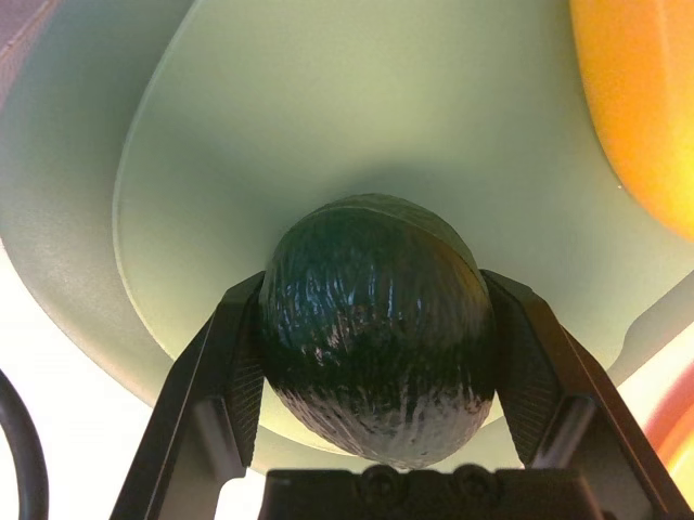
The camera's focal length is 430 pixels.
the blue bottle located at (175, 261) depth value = not in view
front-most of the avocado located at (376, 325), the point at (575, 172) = the avocado located at (376, 325)
